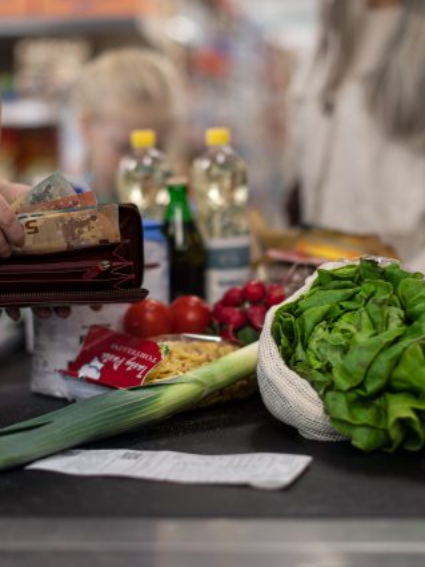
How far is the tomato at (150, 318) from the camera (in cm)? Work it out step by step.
Opposite edges: (122, 321), (172, 321)
Actual span ≈ 8.8 cm
Span in the image = 172 - 122 = 50 px
Focal length ≈ 1020 px
Depth = focal length × actual span / span in the image = 1020 × 8.8 / 50 = 179.5 cm
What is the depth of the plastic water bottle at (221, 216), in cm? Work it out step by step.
Opposite edges: (213, 127), (230, 288)
Actual span ≈ 35.3 cm
Span in the image = √((230 - 213)² + (288 - 127)²) = 162 px
Depth = focal length × actual span / span in the image = 1020 × 35.3 / 162 = 222.3 cm
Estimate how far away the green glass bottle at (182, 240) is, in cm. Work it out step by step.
Opposite edges: (178, 181), (190, 295)
Actual span ≈ 24.4 cm
Span in the image = √((190 - 178)² + (295 - 181)²) = 115 px
Depth = focal length × actual span / span in the image = 1020 × 24.4 / 115 = 216.4 cm
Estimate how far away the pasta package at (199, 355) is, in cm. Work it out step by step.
Opposite edges: (160, 361), (256, 388)
Actual span ≈ 15.5 cm
Span in the image = √((256 - 160)² + (388 - 361)²) = 100 px
Depth = focal length × actual span / span in the image = 1020 × 15.5 / 100 = 158.1 cm
